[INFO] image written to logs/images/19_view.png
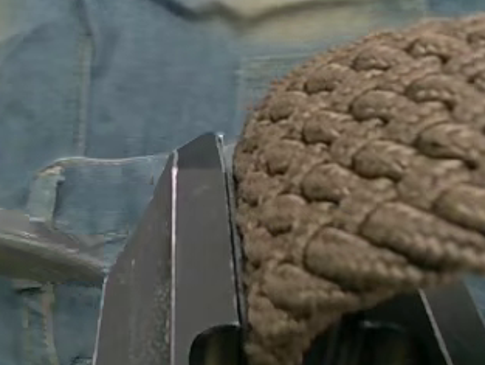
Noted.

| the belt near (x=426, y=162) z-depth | 2.4 inches. |
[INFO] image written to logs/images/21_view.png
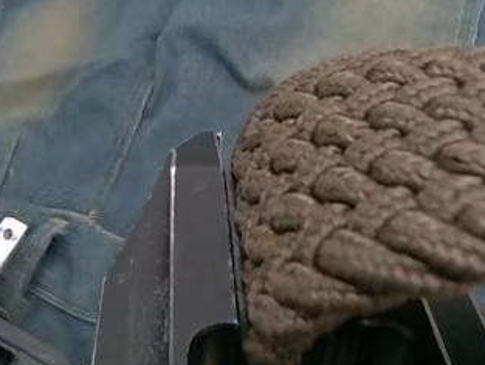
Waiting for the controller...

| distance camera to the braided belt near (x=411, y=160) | 2.5 inches. |
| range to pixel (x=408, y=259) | 2.4 inches. |
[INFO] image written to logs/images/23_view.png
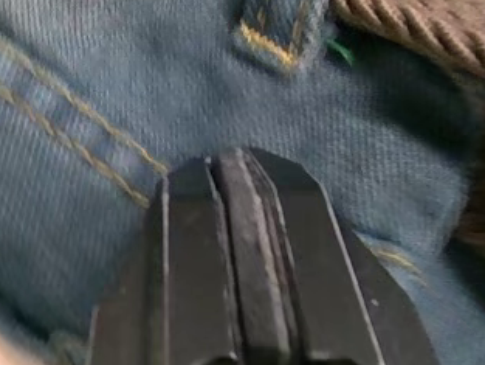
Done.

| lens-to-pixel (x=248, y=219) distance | 2.8 inches. |
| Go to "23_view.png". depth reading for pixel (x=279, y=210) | 2.9 inches. |
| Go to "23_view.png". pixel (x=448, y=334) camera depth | 4.1 inches. |
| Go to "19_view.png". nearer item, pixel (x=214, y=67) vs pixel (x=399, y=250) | Pixel (x=399, y=250). |
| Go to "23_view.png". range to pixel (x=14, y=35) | 3.8 inches. |
